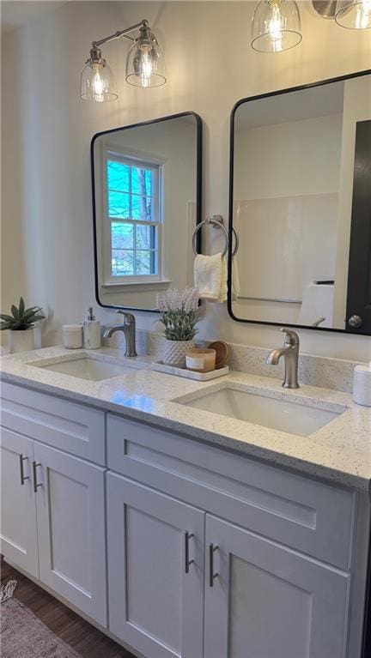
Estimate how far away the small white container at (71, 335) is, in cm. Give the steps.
Opposite edges: (72, 324), (72, 349)
Real span: about 11.7 cm
Span in pixels = 349 - 324 = 25 px
Focal length: about 450 px
Distance from the camera = focal length * real span / span in pixels = 450 * 11.7 / 25 = 210.6 cm
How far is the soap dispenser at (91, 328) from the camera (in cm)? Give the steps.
Opposite edges: (91, 307), (91, 349)
Real span: about 20.0 cm
Span in pixels = 349 - 307 = 42 px
Distance from the camera = focal length * real span / span in pixels = 450 * 20.0 / 42 = 214.3 cm
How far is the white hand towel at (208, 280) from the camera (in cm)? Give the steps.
Opposite edges: (219, 252), (218, 302)
Real span: about 18.4 cm
Span in pixels = sqrt((219 - 218)^2 + (302 - 252)^2) = 50 px
Distance from the camera = focal length * real span / span in pixels = 450 * 18.4 / 50 = 165.6 cm
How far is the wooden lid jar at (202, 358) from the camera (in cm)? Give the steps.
Opposite edges: (185, 359), (215, 359)
Real span: about 10.9 cm
Span in pixels = 215 - 185 = 30 px
Distance from the camera = focal length * real span / span in pixels = 450 * 10.9 / 30 = 163.5 cm
